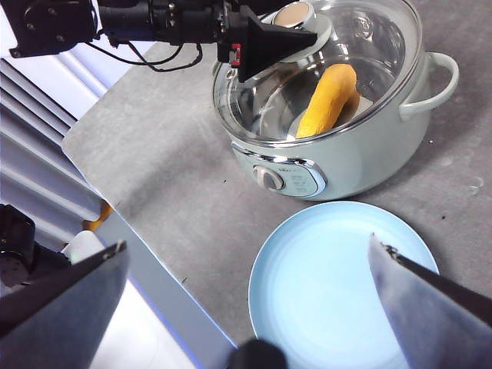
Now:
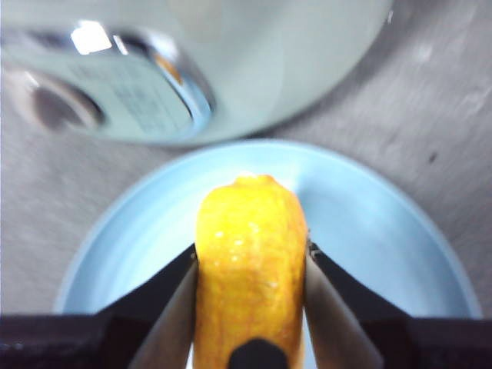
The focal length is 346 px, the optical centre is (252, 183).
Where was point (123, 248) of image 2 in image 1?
[280, 243]
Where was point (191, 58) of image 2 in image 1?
[319, 166]
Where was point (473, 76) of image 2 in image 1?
[474, 176]
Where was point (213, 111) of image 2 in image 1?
[326, 185]
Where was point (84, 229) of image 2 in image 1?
[261, 235]
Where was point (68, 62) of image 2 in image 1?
[278, 166]
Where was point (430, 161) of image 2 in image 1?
[442, 219]
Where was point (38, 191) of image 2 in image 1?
[242, 216]
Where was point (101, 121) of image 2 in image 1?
[282, 186]
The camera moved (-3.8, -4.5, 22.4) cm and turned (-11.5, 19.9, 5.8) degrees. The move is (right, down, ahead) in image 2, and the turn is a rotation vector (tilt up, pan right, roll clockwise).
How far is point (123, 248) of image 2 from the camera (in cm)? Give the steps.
Match in image 1: (280, 243)
Lens distortion: small
Without the rotation = (280, 243) rotated by (11.5, -19.9, -5.8) degrees = (160, 176)
Parallax in y = 176 - 248 = -72 px
Pixels from centre = 176 - 183 = -7 px
Depth = (focal length * move down - pixels from centre * move ahead) / parallax = (346 * (-4.5) - (-7) * 22.4) / (-72) = (-1557 - (-156.8)) / (-72) = -1400.2 / (-72) = 19.4 cm
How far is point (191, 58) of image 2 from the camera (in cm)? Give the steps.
Match in image 1: (319, 166)
Lens distortion: small
Without the rotation = (319, 166) rotated by (11.5, -19.9, -5.8) degrees = (192, 94)
Parallax in y = 94 - 58 = 36 px
Pixels from centre = 94 - 183 = -89 px
Depth = (focal length * move down - pixels from centre * move ahead) / parallax = (346 * (-4.5) - (-89) * 22.4) / 36 = (-1557 - (-1993.6)) / 36 = 436.6 / 36 = 12.1 cm
